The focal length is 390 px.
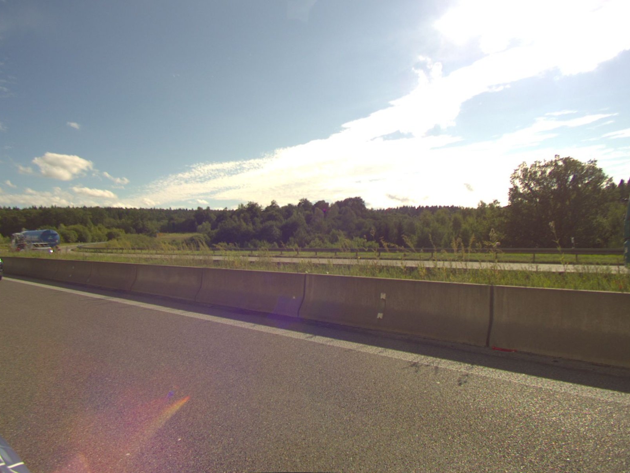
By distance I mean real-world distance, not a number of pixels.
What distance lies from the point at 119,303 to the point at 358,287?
21.0 ft

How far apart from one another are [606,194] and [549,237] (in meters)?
13.3

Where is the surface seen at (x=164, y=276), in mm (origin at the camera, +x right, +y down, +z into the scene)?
(-4332, 1107, 11110)

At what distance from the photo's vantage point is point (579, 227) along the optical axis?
57.1 metres

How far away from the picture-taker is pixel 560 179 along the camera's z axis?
5630 cm

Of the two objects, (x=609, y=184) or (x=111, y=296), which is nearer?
(x=111, y=296)

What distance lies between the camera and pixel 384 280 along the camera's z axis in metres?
6.79

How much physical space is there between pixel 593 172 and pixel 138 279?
62.6 meters

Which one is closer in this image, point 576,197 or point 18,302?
point 18,302

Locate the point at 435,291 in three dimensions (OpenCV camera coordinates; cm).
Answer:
(188, 83, 625)

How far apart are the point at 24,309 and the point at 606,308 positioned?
11.2 m

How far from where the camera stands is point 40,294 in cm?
1177

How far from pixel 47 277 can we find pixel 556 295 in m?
18.9

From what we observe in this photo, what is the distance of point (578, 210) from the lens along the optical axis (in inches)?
2085

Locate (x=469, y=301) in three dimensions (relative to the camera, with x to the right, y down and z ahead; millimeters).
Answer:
(2274, 929, 5921)

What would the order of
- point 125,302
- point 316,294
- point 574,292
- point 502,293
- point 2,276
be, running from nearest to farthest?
point 574,292 → point 502,293 → point 316,294 → point 125,302 → point 2,276

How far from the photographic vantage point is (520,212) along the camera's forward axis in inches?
2332

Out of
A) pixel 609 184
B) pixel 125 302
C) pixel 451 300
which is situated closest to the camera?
pixel 451 300

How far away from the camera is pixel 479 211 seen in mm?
78837

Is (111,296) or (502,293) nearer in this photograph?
(502,293)

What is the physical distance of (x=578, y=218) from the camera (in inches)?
2210

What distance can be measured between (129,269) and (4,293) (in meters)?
4.06

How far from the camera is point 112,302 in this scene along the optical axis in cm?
990
